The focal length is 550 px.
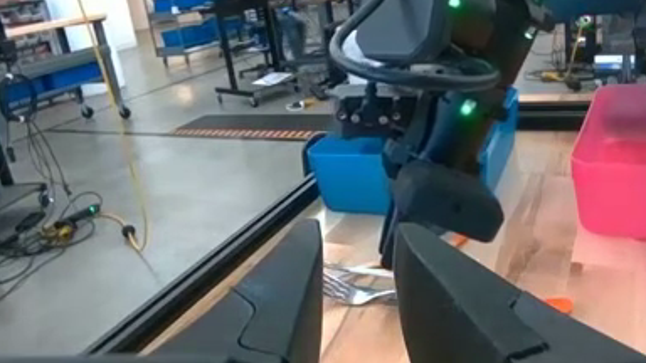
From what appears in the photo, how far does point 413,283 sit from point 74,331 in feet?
7.290

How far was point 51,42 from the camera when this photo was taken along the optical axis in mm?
4859

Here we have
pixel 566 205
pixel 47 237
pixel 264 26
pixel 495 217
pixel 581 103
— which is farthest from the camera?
pixel 264 26

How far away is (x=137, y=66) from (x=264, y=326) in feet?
20.411

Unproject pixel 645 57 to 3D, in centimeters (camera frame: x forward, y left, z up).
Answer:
(65.4, -38.8, 14.9)

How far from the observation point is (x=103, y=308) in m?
2.142

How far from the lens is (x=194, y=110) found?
4.971 meters

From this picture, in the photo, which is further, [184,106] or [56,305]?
[184,106]

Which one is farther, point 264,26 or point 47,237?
point 264,26

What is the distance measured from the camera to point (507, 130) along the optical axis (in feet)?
2.052

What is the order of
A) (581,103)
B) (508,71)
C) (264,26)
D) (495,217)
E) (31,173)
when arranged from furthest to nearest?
(264,26) → (31,173) → (581,103) → (508,71) → (495,217)

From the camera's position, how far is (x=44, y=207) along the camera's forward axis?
310.2 centimetres

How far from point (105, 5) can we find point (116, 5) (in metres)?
0.121

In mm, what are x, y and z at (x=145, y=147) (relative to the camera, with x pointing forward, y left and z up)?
(4116, 1357, 266)

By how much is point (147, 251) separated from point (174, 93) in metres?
3.366

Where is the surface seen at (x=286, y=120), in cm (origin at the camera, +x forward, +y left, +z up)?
(422.7, 28.5, 48.2)

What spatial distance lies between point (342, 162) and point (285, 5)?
15.449 ft

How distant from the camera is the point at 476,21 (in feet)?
1.029

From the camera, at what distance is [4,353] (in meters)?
1.966

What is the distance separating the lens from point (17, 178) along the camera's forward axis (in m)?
3.533

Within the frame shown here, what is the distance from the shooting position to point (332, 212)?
584 millimetres

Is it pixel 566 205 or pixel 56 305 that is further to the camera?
pixel 56 305

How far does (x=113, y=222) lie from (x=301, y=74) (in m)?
2.626
